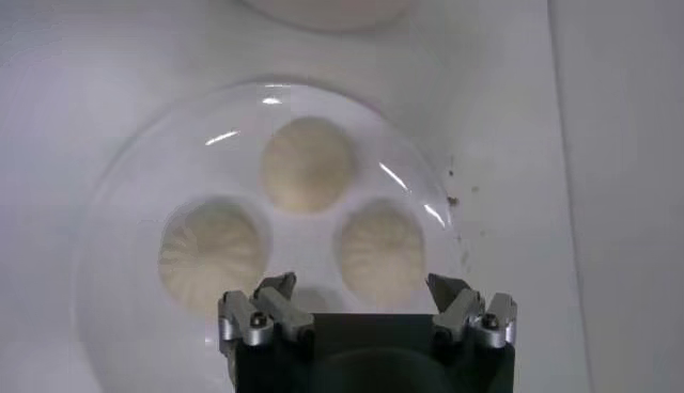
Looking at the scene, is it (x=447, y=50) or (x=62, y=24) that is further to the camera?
(x=447, y=50)

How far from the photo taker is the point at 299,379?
122 mm

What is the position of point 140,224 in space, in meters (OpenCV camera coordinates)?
(-0.166, 0.022, 0.281)

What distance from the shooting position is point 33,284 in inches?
10.66

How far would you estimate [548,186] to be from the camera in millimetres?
377

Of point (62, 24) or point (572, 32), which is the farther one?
point (572, 32)

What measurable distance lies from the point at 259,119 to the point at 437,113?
0.590ft

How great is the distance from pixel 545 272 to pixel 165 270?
14.33 inches

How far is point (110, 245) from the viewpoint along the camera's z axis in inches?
10.73

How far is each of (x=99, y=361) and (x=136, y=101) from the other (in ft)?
0.699

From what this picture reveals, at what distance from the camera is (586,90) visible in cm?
39.9

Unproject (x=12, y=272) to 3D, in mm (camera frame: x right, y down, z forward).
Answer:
(-258, 58, 269)

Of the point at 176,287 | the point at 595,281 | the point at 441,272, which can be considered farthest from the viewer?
the point at 595,281

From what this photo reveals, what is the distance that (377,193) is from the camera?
32.7 centimetres

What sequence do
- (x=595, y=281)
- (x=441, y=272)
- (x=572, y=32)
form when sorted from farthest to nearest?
1. (x=572, y=32)
2. (x=595, y=281)
3. (x=441, y=272)

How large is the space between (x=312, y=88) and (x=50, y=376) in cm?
30.8

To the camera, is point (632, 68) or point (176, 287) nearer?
point (176, 287)

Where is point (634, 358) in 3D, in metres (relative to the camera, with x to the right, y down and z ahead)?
(0.293, 0.163, 0.353)

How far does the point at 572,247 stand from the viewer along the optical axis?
14.72 inches

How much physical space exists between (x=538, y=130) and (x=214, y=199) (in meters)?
0.344

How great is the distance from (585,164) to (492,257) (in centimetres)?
15.9

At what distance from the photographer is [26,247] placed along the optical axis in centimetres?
27.4

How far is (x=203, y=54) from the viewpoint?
1.055ft
